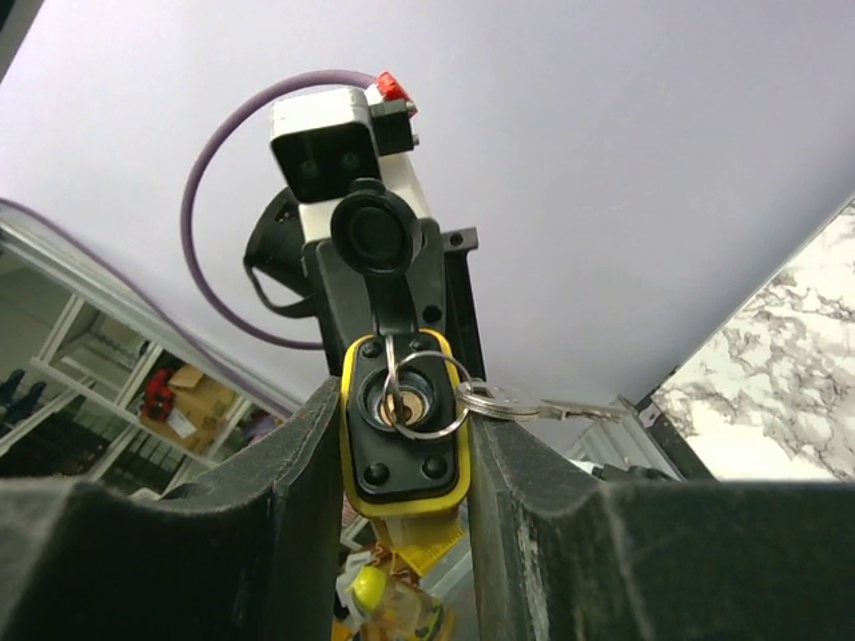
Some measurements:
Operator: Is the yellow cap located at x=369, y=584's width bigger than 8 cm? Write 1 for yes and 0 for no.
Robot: 0
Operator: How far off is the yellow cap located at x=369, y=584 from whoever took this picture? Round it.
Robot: 76 cm
